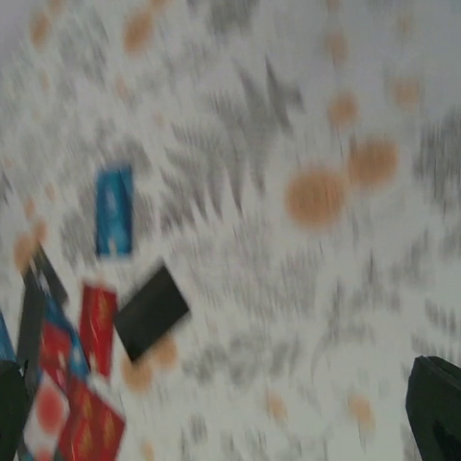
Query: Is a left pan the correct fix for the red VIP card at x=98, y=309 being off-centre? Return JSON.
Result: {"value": "yes"}
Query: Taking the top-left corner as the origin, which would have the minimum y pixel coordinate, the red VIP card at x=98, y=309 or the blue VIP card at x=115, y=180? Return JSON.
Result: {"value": "the blue VIP card"}
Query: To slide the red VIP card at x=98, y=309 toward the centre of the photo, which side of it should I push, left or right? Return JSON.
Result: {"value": "left"}
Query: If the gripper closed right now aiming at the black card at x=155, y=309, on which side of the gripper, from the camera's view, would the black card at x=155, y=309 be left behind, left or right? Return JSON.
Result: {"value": "left"}
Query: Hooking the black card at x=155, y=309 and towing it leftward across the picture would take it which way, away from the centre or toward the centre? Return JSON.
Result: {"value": "away from the centre"}
